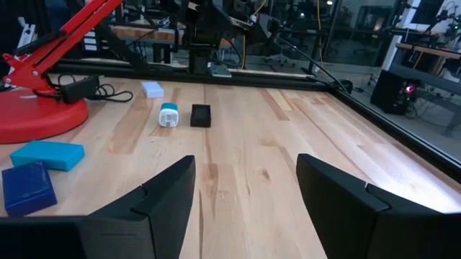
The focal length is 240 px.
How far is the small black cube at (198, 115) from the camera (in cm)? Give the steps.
Physical size ≈ 3.3 cm
Edge pixels: (191, 115), (210, 115)
Apparent size = 210 - 191 = 19 px
Depth = focal length · physical size / apparent size = 240 · 3.3 / 19 = 41.7 cm
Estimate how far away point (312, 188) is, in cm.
9.0
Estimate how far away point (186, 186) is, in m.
0.091
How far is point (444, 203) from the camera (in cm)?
28.3
